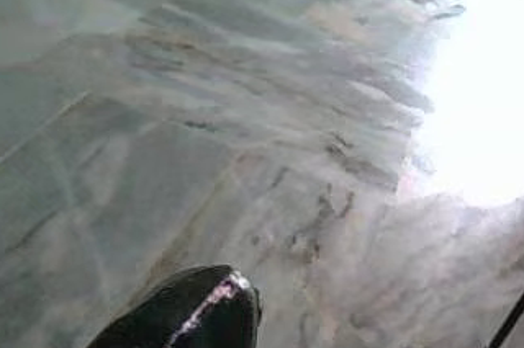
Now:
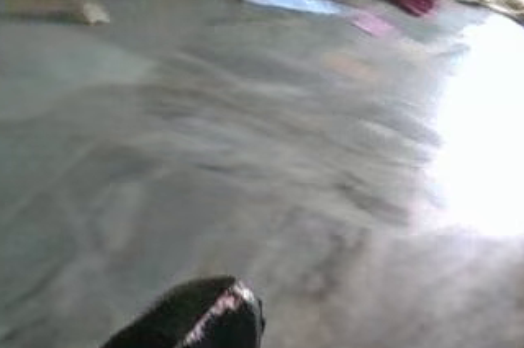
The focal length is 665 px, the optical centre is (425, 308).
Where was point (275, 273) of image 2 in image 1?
[261, 235]
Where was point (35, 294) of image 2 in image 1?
[19, 248]
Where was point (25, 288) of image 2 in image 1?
[9, 241]
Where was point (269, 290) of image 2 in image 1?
[254, 252]
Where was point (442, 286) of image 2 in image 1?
[427, 253]
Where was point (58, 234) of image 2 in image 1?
[42, 188]
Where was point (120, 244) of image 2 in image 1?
[105, 200]
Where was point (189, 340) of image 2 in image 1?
on the gripper
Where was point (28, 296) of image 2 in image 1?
[12, 250]
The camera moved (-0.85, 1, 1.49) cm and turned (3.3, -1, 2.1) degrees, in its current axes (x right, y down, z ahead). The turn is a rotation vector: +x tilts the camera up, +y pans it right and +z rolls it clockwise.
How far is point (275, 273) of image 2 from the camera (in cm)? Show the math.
Match in image 1: (261, 235)
Lens distortion: small
Corrected for the turn = (261, 235) rotated by (-3.3, 1, -2.1) degrees = (272, 280)
Disparity in y = 280 - 273 = 7 px, too small to triangulate
Depth ~ 116.5 cm
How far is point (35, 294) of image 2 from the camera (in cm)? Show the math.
Match in image 1: (19, 248)
Lens distortion: small
Corrected for the turn = (19, 248) rotated by (-3.3, 1, -2.1) degrees = (35, 301)
Disparity in y = 301 - 294 = 7 px, too small to triangulate
Depth ~ 97.8 cm
